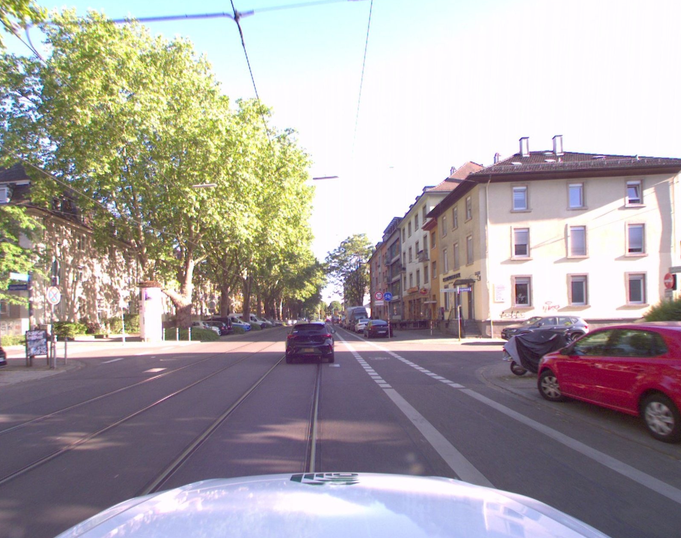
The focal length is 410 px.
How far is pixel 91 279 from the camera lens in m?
39.3

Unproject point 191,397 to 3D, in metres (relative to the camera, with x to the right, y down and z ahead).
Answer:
(-3.02, 2.56, 8.01)

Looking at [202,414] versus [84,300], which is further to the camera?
[84,300]

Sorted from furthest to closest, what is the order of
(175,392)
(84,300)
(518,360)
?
(84,300), (518,360), (175,392)

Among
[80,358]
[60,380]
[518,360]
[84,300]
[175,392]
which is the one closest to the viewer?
[175,392]

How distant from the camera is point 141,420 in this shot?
6184mm

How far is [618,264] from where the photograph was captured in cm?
2606

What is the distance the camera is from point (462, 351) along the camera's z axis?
18578 mm

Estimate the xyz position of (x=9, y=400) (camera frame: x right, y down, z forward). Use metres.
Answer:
(-6.93, 2.70, 8.07)

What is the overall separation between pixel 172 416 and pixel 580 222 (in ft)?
88.3

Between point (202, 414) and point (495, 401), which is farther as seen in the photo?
point (495, 401)

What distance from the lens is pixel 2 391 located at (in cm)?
949

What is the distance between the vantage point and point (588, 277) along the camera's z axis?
26097mm

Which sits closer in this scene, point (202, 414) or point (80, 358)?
point (202, 414)

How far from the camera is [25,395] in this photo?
8.53 m

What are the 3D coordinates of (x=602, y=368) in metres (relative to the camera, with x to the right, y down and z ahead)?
(3.87, 1.48, 6.24)

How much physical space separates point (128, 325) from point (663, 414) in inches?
1806

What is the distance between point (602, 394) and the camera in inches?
245

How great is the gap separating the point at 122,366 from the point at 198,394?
794 cm

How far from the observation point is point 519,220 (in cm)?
2668

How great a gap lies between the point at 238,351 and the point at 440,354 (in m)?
9.27

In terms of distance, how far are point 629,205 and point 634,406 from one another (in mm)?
25294

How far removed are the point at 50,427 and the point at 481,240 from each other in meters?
25.0
